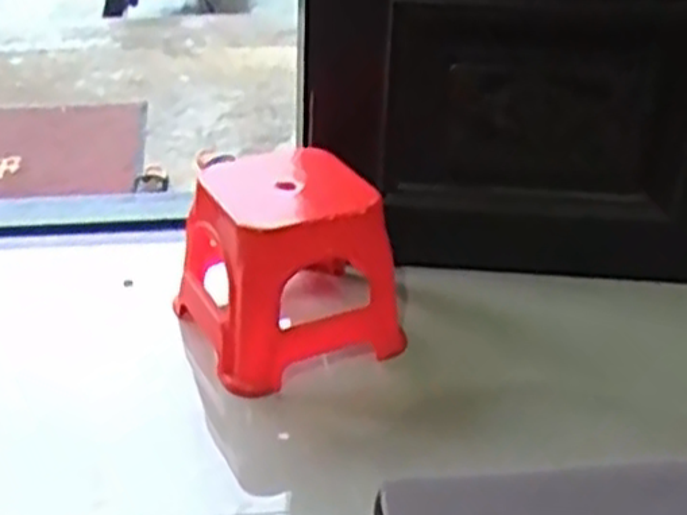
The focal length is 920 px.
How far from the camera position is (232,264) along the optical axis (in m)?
1.351

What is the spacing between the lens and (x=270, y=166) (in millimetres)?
1528

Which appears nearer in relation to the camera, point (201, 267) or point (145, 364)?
point (201, 267)

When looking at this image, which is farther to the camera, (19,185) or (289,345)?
(19,185)

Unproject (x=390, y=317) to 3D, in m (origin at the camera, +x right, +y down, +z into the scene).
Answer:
(0.077, 0.098, 1.519)

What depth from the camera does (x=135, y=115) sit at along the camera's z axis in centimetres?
236.3

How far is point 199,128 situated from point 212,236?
41.45 inches

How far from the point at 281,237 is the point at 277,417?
0.343m

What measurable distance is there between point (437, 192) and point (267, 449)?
548 mm

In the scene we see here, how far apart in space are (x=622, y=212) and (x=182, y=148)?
1106 millimetres

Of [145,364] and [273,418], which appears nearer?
[273,418]

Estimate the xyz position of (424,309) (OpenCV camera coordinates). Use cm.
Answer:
(14.5, 9.3, 166.7)

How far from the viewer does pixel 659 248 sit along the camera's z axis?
1649mm

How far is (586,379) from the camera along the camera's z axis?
4.906 feet

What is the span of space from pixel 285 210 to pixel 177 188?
3.106ft

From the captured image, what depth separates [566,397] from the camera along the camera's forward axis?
4.827ft

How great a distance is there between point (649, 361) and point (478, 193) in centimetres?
41.9

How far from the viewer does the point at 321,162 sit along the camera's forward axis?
1.470m

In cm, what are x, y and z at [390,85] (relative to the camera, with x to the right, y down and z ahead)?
(7.6, -27.8, 149.7)

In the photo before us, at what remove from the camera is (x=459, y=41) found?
1.512 m

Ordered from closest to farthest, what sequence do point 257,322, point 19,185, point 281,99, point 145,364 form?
point 257,322 → point 145,364 → point 19,185 → point 281,99

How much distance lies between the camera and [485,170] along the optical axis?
5.618 feet

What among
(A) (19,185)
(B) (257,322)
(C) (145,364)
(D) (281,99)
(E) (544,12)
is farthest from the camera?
(D) (281,99)
